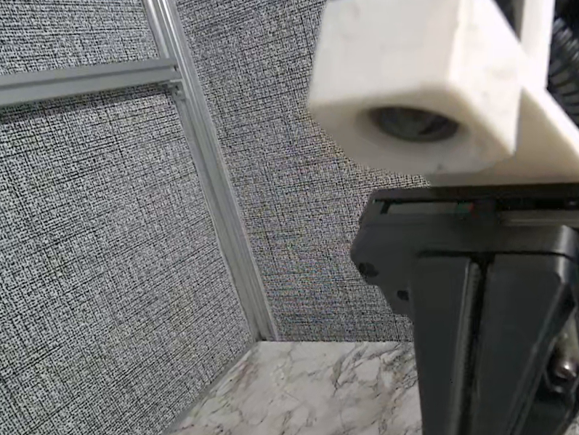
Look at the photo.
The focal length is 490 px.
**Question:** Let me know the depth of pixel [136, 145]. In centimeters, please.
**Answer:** 81.4 centimeters

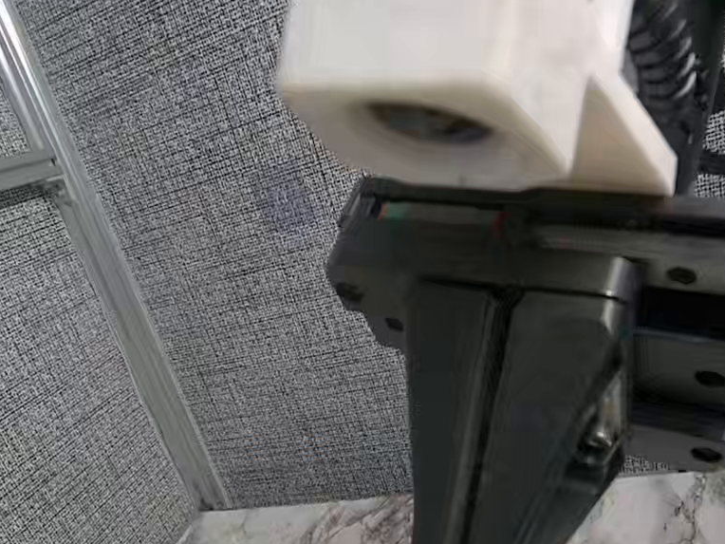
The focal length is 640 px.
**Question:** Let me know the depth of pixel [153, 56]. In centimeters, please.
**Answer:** 76.3 centimeters

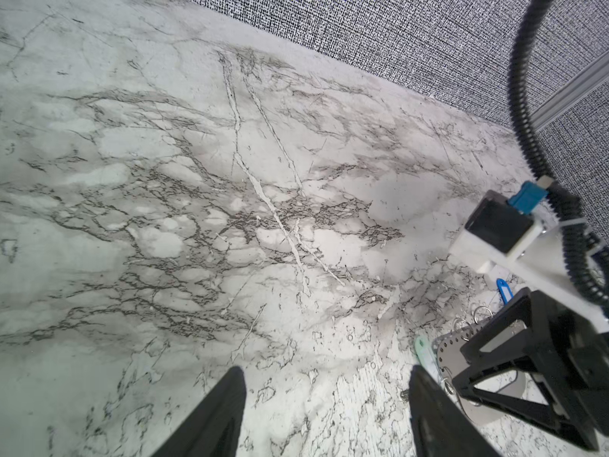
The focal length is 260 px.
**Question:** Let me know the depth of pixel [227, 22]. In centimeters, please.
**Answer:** 37.3 centimeters

